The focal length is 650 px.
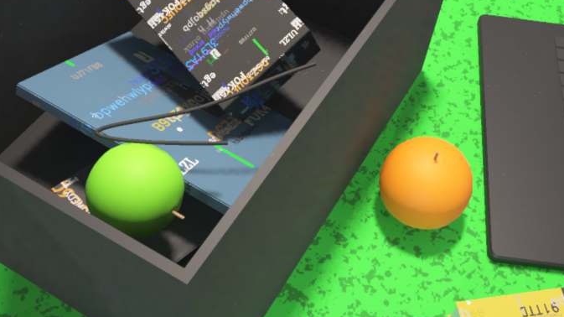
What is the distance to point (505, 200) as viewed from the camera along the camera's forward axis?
0.602 m

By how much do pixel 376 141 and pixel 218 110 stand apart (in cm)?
16.1

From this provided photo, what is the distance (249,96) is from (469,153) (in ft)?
0.768

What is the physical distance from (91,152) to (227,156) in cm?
14.8

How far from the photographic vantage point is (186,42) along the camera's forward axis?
0.569m

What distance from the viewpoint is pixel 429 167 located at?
54.4cm

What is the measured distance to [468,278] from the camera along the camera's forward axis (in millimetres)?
571

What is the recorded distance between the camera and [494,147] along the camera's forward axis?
636 mm

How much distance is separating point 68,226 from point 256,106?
27.2 centimetres

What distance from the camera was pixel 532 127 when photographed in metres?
0.651

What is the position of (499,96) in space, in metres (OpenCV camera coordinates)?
(0.227, -0.065, 0.672)

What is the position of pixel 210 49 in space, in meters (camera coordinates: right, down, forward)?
(-0.061, -0.093, 0.564)

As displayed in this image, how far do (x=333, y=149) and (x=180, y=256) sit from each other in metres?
0.166

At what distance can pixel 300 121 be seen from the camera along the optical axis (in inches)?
15.22

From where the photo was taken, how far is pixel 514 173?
620 mm

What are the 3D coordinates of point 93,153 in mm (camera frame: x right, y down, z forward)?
(-178, -4, 629)

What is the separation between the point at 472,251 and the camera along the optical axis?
23.05 inches
